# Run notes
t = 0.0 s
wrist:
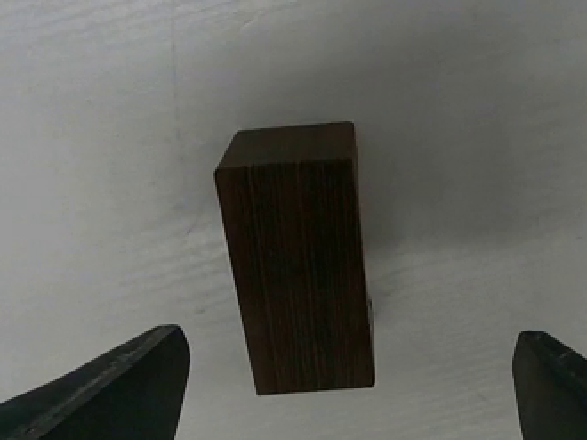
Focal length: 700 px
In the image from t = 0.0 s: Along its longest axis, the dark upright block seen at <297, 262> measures 2.5in.
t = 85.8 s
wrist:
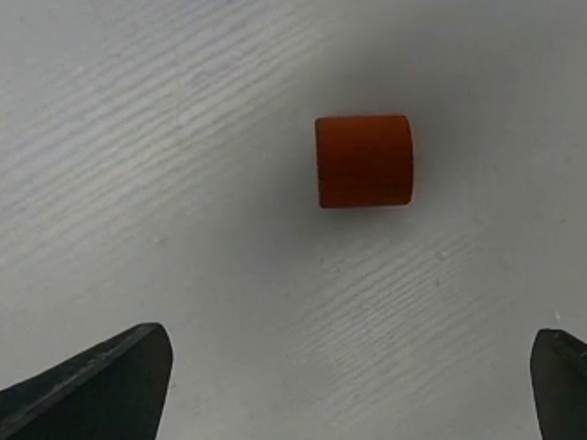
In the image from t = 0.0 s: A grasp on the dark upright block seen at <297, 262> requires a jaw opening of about 1.1in.
